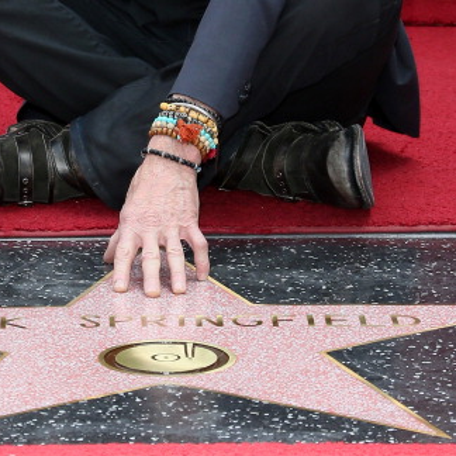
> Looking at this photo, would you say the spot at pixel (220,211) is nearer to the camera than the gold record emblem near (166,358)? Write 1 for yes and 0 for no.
0
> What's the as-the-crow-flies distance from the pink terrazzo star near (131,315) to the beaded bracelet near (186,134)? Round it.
Just about 23 cm.
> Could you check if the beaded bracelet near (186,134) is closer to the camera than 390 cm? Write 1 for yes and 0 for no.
1
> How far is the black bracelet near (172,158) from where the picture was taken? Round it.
Its depth is about 262 cm.
